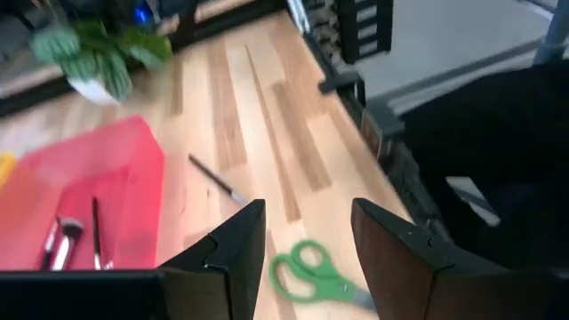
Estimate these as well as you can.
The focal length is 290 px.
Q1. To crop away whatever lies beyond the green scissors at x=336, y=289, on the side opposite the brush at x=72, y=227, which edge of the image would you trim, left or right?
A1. right

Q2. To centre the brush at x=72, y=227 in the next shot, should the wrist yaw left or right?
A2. left

